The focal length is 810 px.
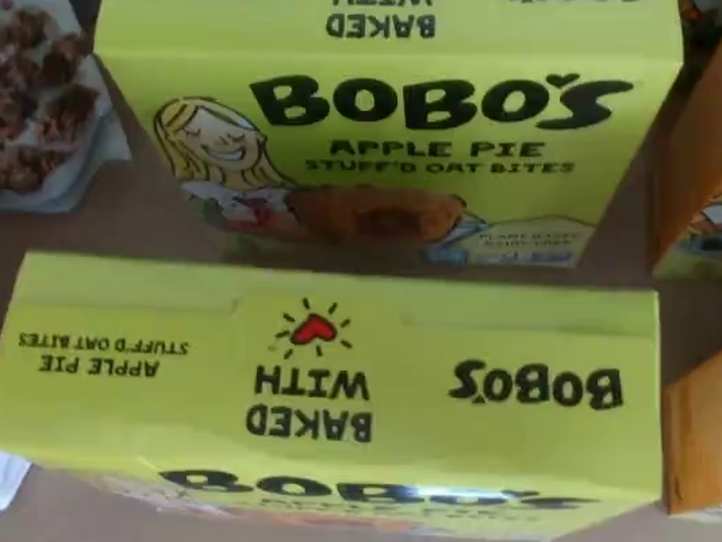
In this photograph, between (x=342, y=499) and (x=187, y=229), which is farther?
(x=187, y=229)

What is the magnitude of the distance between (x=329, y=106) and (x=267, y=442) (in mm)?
104

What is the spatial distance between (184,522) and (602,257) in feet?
0.678

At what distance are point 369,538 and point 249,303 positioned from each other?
163 millimetres

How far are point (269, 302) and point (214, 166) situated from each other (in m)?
0.097

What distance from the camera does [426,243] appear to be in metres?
0.332

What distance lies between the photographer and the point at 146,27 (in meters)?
0.223

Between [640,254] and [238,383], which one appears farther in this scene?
[640,254]

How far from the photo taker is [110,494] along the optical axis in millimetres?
334

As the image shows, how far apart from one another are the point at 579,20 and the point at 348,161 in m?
0.086

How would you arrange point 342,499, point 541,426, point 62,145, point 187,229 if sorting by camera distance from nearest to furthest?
point 541,426 < point 342,499 < point 62,145 < point 187,229

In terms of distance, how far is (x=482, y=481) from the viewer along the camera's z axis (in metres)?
0.184

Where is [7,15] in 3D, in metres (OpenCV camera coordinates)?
(-0.125, -0.090, 0.289)

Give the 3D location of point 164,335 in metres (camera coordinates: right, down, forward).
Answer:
(-0.047, 0.015, 0.194)

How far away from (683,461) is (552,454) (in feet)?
0.489

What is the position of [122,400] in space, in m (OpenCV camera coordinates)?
(-0.056, 0.030, 0.190)

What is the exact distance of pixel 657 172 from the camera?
353 millimetres

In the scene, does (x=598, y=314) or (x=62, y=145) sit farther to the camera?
(x=62, y=145)

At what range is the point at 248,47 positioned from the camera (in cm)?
21.9

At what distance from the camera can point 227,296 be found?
0.197m

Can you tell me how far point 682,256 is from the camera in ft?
1.081

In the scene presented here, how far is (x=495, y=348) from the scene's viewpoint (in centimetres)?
18.9

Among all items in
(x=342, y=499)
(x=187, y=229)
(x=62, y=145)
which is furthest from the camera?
(x=187, y=229)
